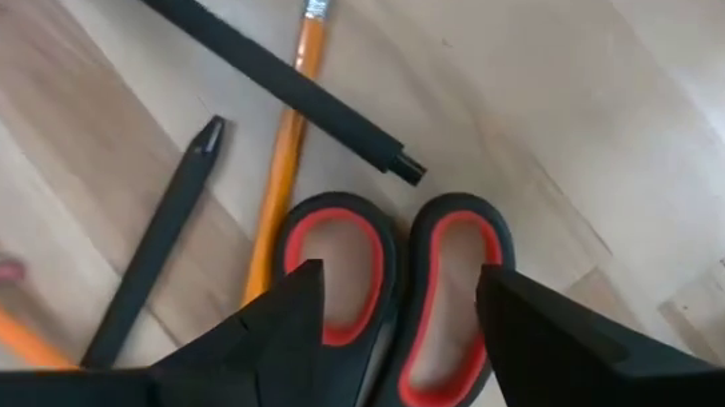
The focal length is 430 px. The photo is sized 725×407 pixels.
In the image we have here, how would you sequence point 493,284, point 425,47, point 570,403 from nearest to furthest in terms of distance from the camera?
point 570,403 < point 493,284 < point 425,47

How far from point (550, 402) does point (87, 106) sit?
0.154 meters

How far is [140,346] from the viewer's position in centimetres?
14.5

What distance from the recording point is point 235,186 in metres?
0.138

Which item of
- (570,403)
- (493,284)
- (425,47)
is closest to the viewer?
(570,403)

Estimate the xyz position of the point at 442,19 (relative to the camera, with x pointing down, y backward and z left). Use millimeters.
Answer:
(-56, -129, -24)

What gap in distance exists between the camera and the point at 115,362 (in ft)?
0.475

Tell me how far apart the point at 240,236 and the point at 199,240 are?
0.046ft

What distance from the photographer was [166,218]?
0.450 feet

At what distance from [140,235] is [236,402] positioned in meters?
0.108

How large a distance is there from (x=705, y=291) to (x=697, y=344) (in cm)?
1.7

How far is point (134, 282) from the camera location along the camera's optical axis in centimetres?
14.1

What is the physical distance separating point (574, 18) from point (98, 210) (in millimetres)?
162

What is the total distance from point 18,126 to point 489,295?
158 millimetres

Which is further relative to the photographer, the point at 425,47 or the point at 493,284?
the point at 425,47

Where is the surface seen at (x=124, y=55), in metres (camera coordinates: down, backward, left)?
(-0.048, -0.138, 0.077)

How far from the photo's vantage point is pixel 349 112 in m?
0.124

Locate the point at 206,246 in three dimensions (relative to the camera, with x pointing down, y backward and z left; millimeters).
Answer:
(14, -140, 51)

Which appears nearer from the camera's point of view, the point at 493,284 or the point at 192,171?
the point at 493,284

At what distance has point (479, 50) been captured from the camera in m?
0.129

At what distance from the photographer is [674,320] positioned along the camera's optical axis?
0.129m

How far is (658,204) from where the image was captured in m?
0.127

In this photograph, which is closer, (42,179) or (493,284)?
(493,284)
